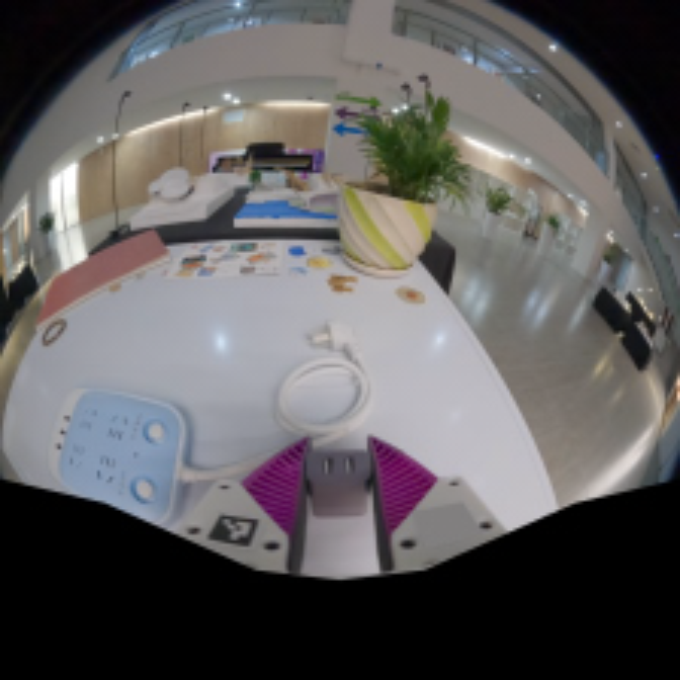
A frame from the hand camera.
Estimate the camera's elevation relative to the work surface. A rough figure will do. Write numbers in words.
two hundred twelve millimetres

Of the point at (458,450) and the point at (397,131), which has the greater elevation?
the point at (397,131)

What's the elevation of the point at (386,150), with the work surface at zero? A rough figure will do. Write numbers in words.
two hundred twenty-four millimetres

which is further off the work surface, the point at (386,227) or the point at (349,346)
the point at (386,227)

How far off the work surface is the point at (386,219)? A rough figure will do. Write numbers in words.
one hundred fifteen millimetres

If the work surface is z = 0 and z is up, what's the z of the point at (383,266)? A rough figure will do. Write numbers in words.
twenty-five millimetres

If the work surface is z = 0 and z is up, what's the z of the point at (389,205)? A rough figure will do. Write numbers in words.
one hundred thirty-eight millimetres

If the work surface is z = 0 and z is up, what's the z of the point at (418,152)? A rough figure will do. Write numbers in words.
two hundred thirty-two millimetres

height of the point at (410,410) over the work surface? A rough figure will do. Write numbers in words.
zero millimetres

